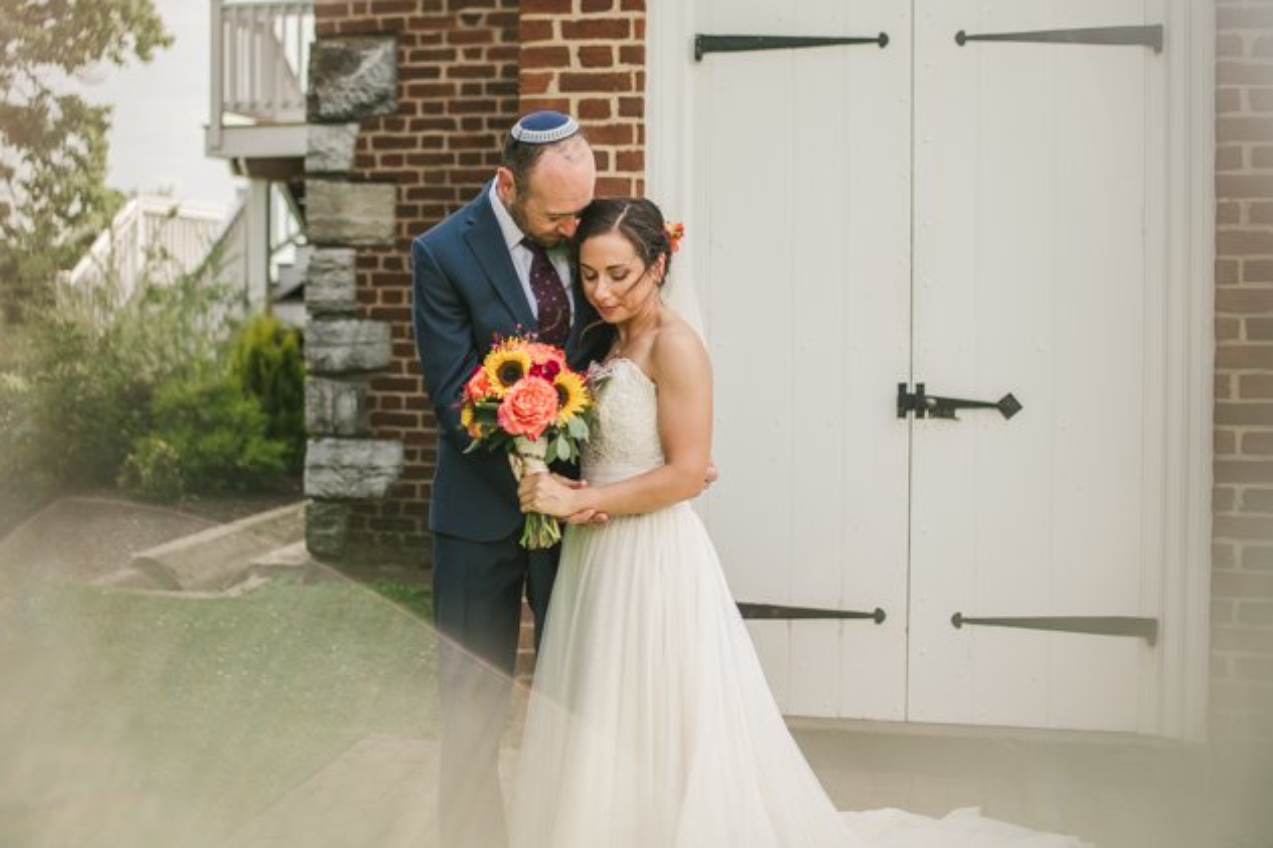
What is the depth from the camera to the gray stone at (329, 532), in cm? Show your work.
Edges: (326, 500), (326, 557)
Actual size across the view ~ 33.4 cm
Apparent size = 557 - 500 = 57 px
Focal length ~ 1080 px
Depth = focal length * actual size / apparent size = 1080 * 33.4 / 57 = 632.8 cm
